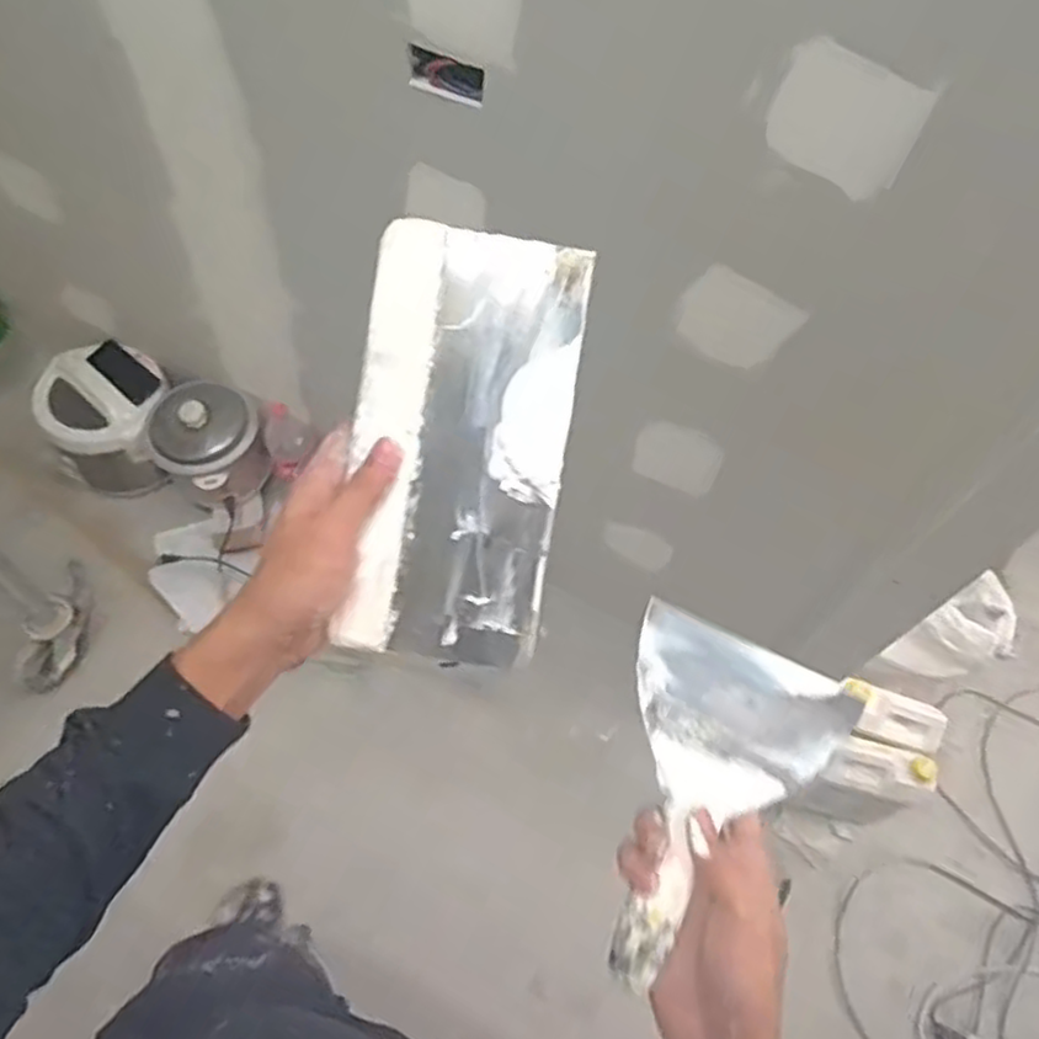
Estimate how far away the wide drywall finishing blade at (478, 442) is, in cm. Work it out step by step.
Opposite edges: (487, 231), (422, 655)
Actual size across the line of sight ≈ 24.4 cm
Size in the image = √((487 − 422)² + (655 − 231)²) = 429 px
Focal length ≈ 830 px
Distance from the camera = focal length × actual size / size in the image = 830 × 24.4 / 429 = 47.2 cm
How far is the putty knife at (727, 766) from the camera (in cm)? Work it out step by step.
Opposite edges: (761, 645), (612, 973)
Actual size across the line of sight ≈ 21.2 cm
Size in the image = √((761 − 612)² + (973 − 645)²) = 360 px
Distance from the camera = focal length × actual size / size in the image = 830 × 21.2 / 360 = 48.9 cm
